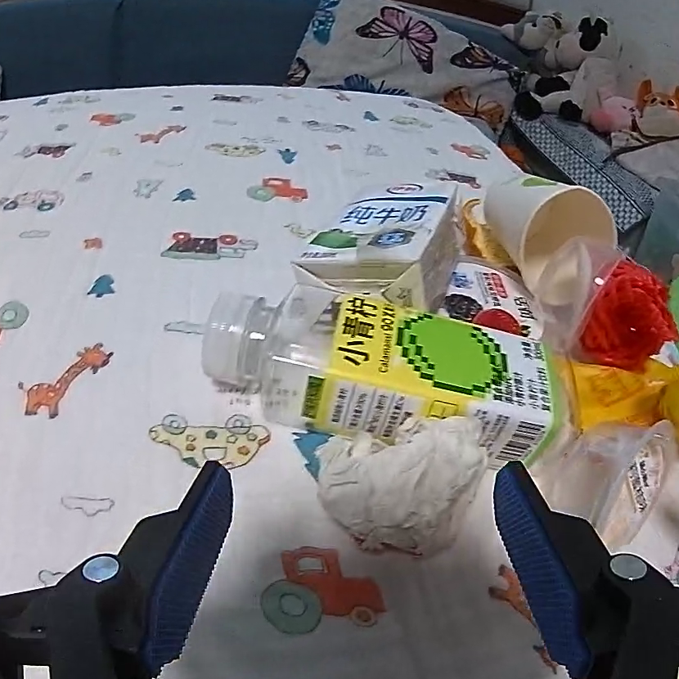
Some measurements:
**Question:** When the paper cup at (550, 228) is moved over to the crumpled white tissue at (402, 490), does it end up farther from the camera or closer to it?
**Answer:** closer

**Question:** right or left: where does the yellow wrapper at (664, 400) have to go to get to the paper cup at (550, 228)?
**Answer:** left

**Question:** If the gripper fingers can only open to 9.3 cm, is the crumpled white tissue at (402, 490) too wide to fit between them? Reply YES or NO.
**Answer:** NO

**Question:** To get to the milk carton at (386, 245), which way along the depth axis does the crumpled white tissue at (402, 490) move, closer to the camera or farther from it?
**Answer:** farther

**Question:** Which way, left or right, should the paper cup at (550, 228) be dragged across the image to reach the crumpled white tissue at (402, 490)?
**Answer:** left

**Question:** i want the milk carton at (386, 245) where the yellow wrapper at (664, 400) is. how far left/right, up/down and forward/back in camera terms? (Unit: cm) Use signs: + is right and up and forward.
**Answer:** 13.0, -7.3, -2.9

